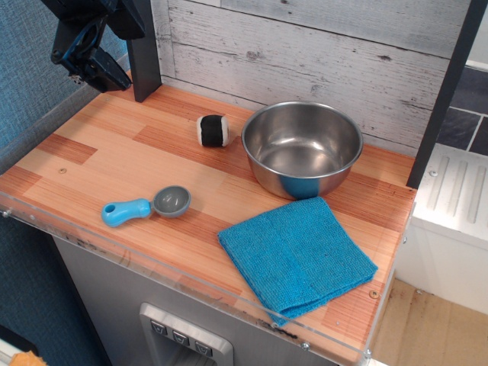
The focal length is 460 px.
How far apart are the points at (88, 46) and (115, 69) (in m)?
0.024
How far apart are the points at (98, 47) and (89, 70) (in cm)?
1.8
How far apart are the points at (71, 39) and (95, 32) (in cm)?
3.1
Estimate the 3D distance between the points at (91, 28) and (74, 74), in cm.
4.2
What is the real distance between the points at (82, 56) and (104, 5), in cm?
4.0
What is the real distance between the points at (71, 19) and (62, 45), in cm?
2.3
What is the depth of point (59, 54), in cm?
31.7
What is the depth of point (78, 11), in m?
0.321
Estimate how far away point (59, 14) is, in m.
0.326
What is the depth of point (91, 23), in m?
0.320
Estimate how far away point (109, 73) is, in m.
0.346
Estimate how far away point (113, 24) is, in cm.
38.7
